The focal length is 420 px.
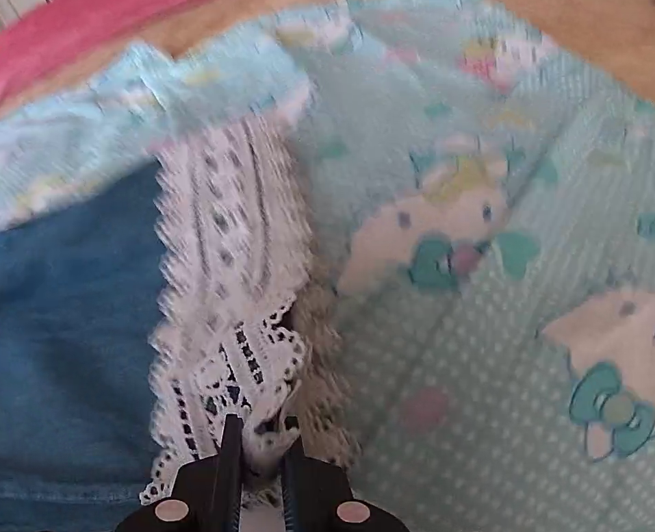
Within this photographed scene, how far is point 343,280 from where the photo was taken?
18.0cm

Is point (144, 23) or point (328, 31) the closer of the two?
point (328, 31)

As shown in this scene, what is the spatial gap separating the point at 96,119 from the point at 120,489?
39.2 centimetres

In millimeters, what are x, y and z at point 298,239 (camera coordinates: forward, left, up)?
(181, 12, 12)

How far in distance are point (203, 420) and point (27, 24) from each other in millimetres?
1031

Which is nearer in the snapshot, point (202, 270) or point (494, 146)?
point (202, 270)

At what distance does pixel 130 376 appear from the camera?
0.510ft

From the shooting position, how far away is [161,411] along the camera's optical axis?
0.14 metres

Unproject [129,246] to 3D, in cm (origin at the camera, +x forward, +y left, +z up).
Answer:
(20.0, 10.1, 1.2)

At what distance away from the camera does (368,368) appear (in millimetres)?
150

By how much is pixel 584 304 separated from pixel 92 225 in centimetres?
25.8

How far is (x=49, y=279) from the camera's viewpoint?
0.667 feet

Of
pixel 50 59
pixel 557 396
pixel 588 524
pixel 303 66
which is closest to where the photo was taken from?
pixel 588 524

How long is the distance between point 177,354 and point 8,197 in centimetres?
33.3

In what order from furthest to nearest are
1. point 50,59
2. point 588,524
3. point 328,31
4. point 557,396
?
point 50,59 → point 328,31 → point 557,396 → point 588,524

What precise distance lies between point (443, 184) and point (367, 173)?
0.140 feet

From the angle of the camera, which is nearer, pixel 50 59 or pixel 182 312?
pixel 182 312

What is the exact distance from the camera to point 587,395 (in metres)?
0.13

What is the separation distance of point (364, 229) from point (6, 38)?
3.400 ft

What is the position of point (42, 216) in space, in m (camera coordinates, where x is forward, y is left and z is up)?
(0.246, 0.198, 0.042)

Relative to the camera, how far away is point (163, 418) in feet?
0.45

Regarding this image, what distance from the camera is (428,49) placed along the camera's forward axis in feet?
1.06

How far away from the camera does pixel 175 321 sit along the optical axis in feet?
0.54
